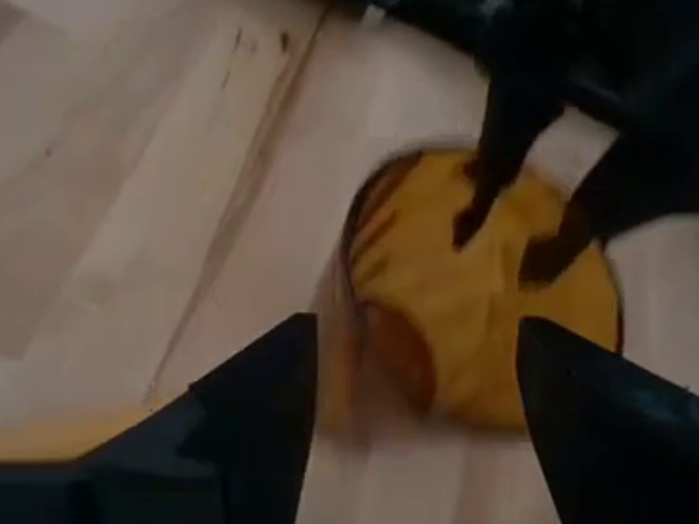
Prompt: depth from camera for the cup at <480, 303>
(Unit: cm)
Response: 22.5 cm

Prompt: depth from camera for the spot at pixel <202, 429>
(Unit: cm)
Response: 6.6 cm

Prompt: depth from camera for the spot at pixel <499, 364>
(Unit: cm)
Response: 22.1 cm

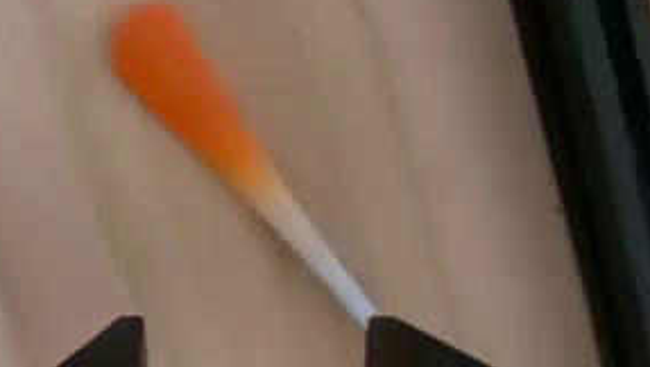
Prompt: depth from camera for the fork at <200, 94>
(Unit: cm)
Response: 16.2 cm

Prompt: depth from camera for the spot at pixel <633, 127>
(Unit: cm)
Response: 18.1 cm

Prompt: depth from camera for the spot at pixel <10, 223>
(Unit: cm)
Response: 15.3 cm

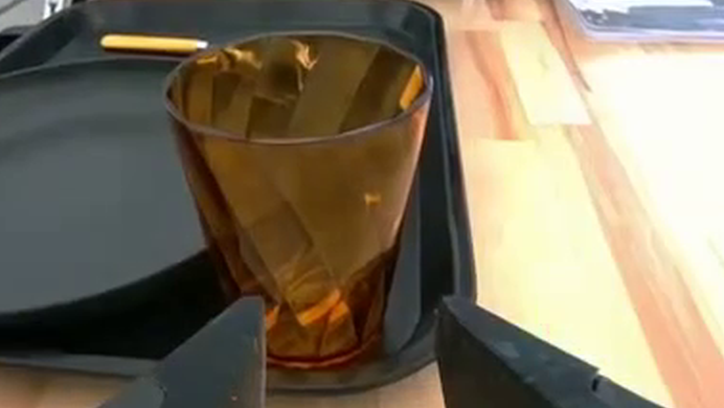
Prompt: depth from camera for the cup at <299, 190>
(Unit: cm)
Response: 18.6 cm

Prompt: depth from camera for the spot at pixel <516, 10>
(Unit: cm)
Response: 62.0 cm

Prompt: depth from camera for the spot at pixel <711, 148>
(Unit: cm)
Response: 40.4 cm

